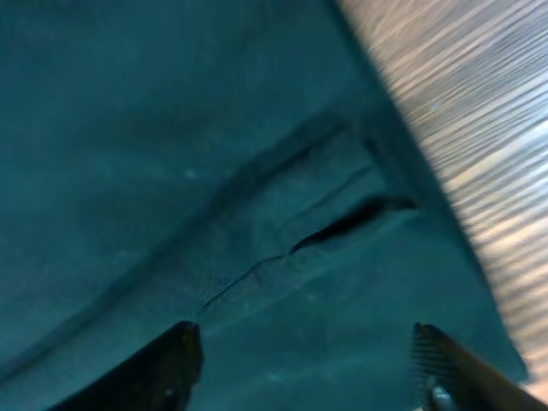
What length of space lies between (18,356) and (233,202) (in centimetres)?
16.4

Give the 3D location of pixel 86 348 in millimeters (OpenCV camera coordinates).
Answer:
(-100, 77, 207)

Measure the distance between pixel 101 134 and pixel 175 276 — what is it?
7.0 centimetres

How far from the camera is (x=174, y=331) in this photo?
0.085 m

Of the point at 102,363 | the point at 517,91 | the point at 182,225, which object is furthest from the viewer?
the point at 102,363

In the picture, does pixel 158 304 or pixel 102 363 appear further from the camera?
pixel 102 363

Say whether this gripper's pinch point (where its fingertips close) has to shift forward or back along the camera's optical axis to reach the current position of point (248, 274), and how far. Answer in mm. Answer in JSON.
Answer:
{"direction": "forward", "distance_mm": 75}

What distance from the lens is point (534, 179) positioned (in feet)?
0.424

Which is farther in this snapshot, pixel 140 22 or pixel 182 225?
pixel 182 225

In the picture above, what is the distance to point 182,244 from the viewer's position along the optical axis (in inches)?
6.72

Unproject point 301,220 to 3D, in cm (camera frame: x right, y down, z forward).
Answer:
(1.2, 0.6, 15.5)

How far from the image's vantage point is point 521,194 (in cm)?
13.2

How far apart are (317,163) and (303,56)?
0.040 meters

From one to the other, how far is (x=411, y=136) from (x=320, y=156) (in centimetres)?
3.5

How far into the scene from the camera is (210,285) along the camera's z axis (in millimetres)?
176

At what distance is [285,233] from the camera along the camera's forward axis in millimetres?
158

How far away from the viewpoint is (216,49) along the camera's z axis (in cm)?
13.8

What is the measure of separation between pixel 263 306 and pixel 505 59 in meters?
0.139

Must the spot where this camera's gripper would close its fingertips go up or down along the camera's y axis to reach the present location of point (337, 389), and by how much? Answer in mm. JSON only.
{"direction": "down", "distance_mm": 58}

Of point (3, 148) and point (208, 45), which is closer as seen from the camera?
point (208, 45)

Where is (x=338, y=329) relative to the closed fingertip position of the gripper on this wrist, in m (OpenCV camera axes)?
(0.022, 0.023, 0.075)

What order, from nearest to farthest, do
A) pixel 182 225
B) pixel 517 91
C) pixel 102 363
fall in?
pixel 517 91
pixel 182 225
pixel 102 363

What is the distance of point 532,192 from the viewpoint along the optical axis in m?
0.131

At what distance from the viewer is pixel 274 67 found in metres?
0.135

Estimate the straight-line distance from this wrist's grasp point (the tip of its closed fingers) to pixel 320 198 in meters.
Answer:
0.067

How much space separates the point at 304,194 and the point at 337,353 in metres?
0.081

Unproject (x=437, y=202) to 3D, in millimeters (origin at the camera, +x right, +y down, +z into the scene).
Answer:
(64, -1, 140)
